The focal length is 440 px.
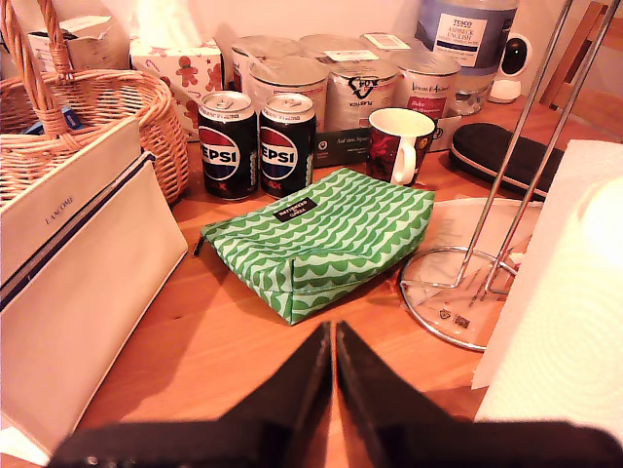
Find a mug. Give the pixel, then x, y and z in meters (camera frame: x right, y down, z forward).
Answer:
(399, 141), at (0.099, -0.118, 0.535)

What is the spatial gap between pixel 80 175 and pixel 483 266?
38.0 centimetres

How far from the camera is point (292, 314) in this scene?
15.09 inches

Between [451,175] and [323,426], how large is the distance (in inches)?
21.48

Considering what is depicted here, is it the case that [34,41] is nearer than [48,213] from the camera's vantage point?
No

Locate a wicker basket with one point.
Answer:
[98, 117]

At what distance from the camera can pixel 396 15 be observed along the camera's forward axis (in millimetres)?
763

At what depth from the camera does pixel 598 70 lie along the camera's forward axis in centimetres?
96.5

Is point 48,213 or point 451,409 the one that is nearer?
point 48,213

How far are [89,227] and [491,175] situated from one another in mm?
492

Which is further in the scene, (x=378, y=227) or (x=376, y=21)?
(x=376, y=21)

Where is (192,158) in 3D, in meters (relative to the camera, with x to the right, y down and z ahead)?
(-0.170, -0.109, 0.597)

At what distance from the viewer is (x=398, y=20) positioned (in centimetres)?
77.0

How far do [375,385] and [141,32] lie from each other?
0.621 meters

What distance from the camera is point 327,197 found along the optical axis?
507 mm

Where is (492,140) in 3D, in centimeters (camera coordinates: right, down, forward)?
(23.7, -13.4, 60.2)

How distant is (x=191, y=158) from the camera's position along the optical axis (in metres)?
0.597

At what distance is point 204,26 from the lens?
0.642m

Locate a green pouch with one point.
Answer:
(321, 235)

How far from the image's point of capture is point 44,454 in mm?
274
